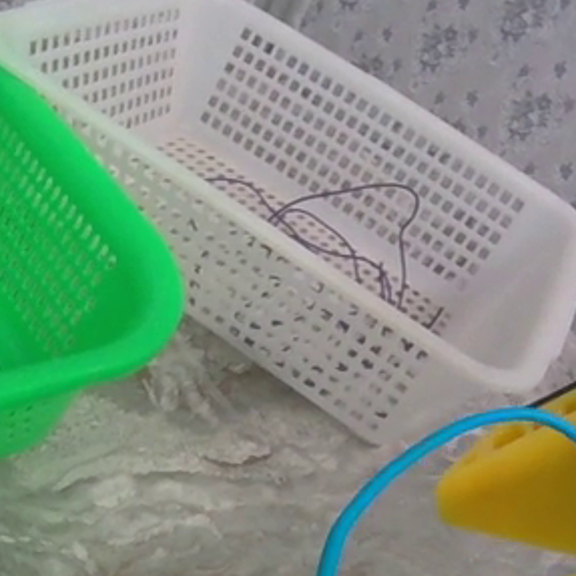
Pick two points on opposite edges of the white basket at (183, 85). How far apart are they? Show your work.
Physical size ≈ 34.3 cm
Opposite edges: (4, 13), (543, 372)
Size in the image = √((543 - 4)² + (372 - 13)²) = 648 px
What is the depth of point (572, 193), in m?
0.703
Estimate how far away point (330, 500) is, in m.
0.418
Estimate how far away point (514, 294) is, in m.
0.529
